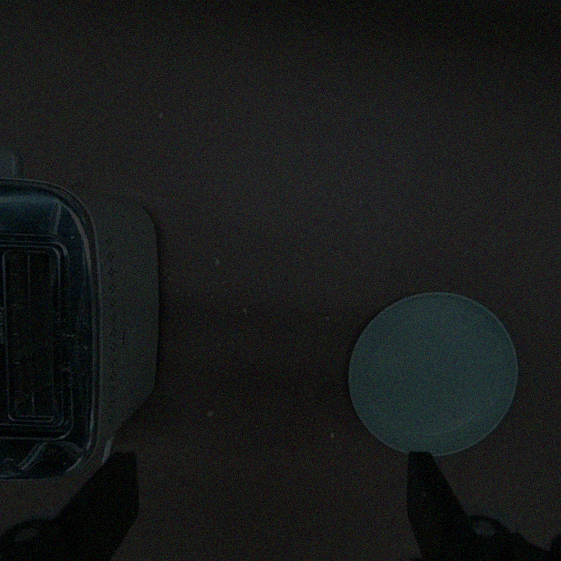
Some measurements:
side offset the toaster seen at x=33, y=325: left: 21 cm
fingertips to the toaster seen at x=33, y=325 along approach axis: 21 cm
